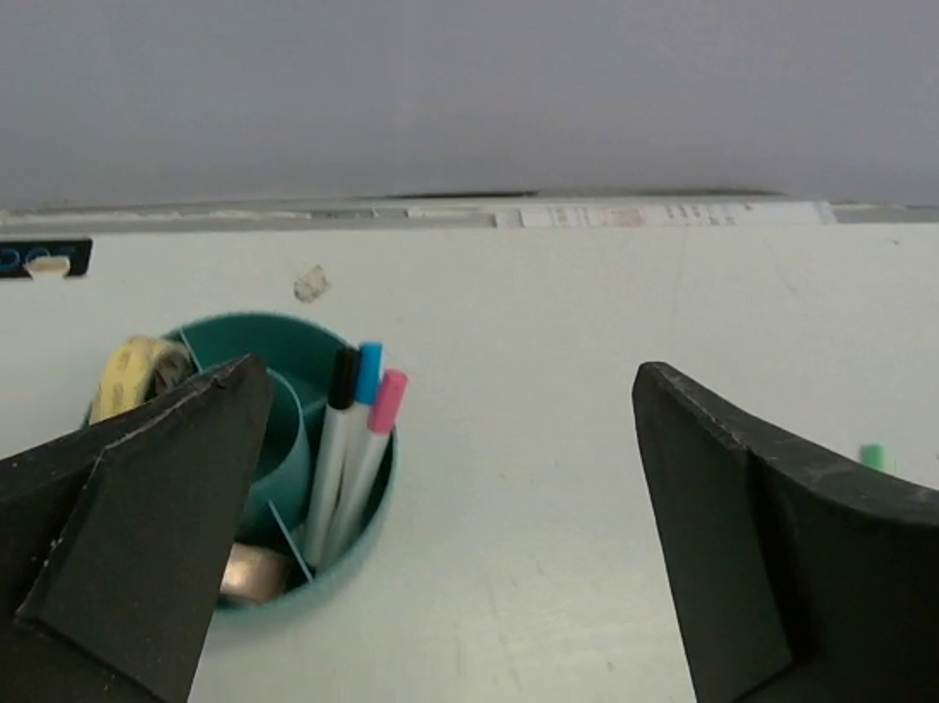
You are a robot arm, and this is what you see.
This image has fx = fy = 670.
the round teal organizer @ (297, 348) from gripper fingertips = 23.4 centimeters
